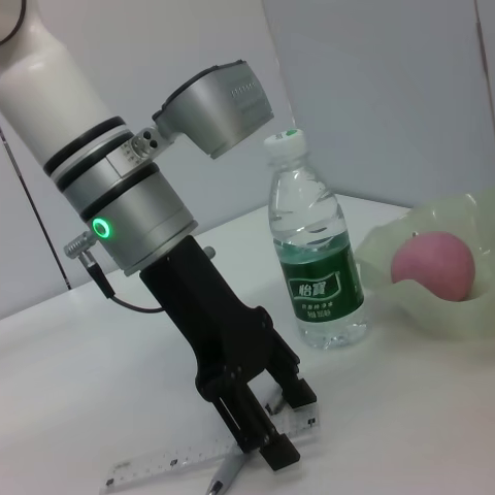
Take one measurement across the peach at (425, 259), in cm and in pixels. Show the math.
Actual span ≈ 6.2 cm
Edges: (398, 250), (473, 275)
Apparent span = √((473 − 398)² + (275 − 250)²) = 79 px
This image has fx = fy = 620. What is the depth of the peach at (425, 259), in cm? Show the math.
Distance = focal length × actual span ÷ apparent span = 620 × 6.2 ÷ 79 = 48.7 cm
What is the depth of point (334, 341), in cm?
51.3
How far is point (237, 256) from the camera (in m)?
0.797
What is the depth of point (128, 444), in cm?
47.8
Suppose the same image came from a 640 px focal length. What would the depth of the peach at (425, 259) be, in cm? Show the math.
Distance = focal length × actual span ÷ apparent span = 640 × 6.2 ÷ 79 = 50.2 cm
